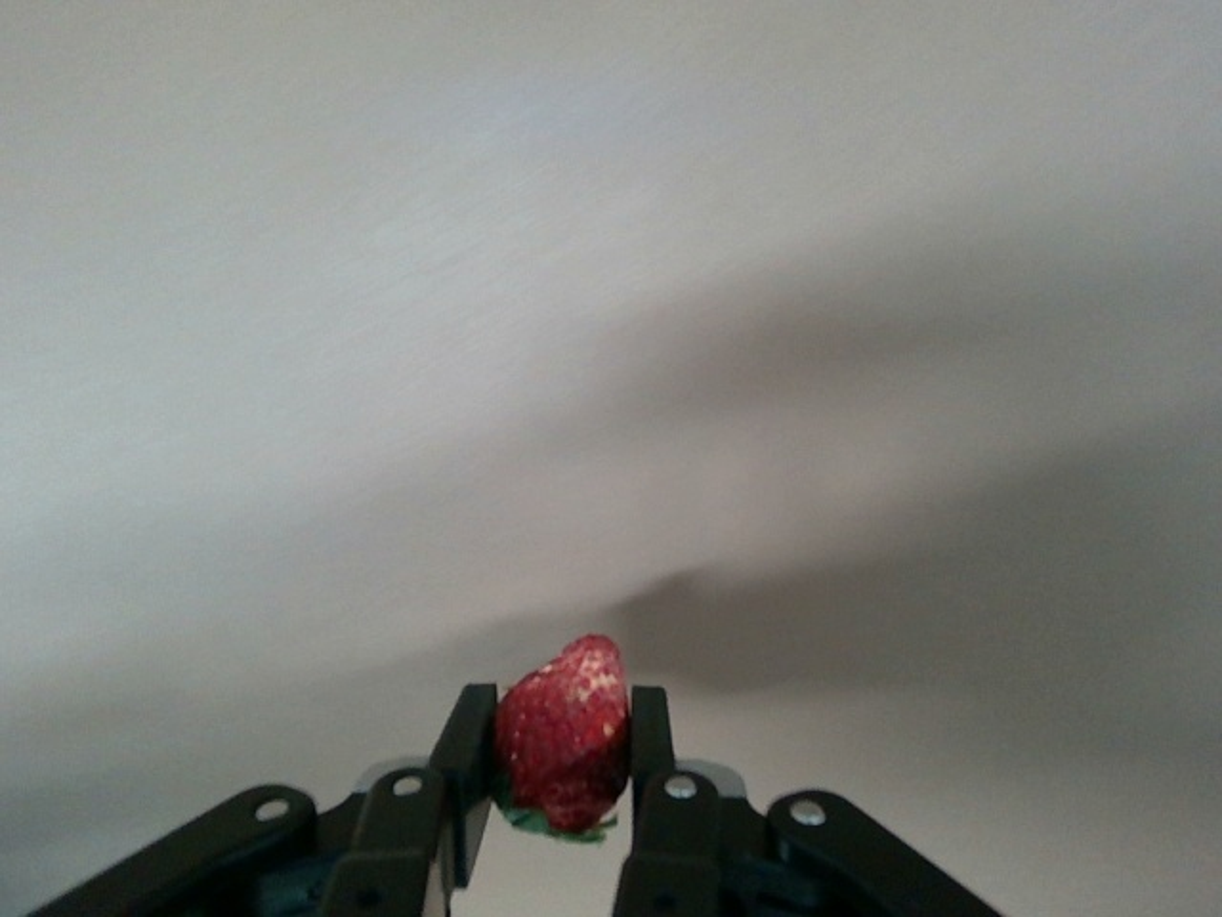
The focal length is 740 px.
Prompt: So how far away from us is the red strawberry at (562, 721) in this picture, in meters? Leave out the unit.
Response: 0.136

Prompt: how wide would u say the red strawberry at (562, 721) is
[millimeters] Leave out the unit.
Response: 25

